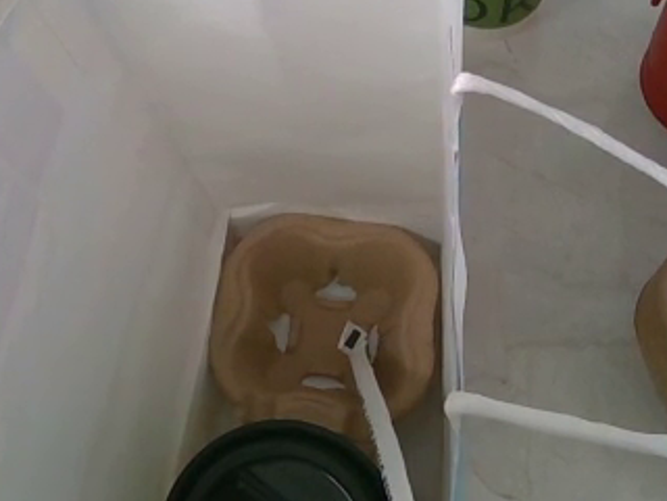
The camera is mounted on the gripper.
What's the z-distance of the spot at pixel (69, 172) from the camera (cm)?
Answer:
That's 25.6 cm.
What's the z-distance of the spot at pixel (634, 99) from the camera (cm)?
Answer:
That's 47.6 cm.
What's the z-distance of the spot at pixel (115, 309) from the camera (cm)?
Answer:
That's 30.1 cm.
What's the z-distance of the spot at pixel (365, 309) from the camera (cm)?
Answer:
That's 44.0 cm.
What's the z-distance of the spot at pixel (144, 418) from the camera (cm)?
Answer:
That's 33.7 cm.
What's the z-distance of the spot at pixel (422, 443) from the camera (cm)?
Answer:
That's 40.3 cm.
